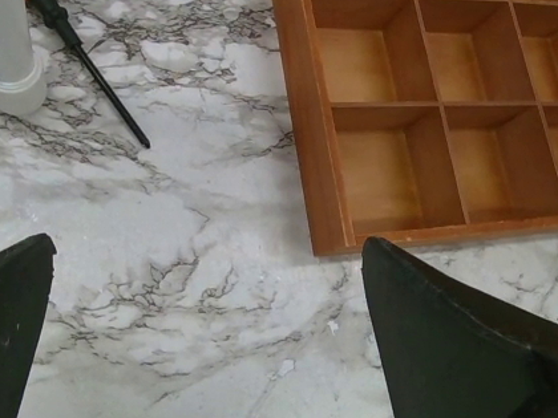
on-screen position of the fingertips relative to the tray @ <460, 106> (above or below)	below
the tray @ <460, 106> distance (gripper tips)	10.8 inches
